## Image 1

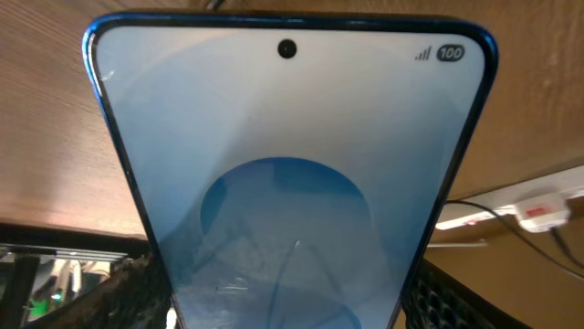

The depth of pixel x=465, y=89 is 2 inches.
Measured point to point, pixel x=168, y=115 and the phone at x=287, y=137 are 1 inch apart.
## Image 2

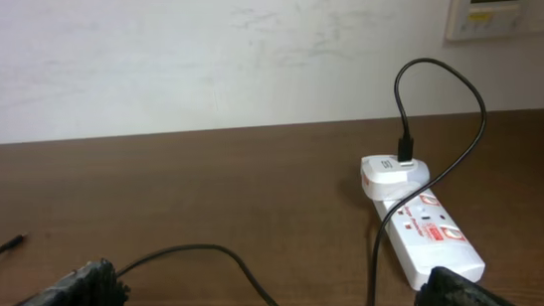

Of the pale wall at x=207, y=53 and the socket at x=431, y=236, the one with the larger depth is the pale wall.
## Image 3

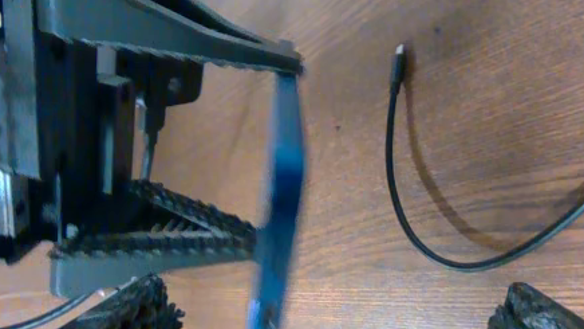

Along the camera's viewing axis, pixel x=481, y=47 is 9 inches out.
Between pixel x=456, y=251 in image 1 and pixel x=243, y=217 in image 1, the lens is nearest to pixel x=243, y=217 in image 1.
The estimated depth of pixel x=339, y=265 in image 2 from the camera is 12 inches.
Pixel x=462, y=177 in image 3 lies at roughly 9 inches from the camera.
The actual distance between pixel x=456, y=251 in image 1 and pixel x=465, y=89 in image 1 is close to 33 inches.
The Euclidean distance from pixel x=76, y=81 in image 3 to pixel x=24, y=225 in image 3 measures 2 inches.
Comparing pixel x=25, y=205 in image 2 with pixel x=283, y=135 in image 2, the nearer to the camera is pixel x=25, y=205 in image 2.
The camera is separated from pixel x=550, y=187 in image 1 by 15 inches.
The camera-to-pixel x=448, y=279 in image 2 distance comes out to 3 inches.
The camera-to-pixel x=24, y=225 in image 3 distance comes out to 7 inches.
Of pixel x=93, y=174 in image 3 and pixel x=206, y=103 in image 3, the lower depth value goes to pixel x=93, y=174 in image 3.
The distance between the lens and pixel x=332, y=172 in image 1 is 3 inches.
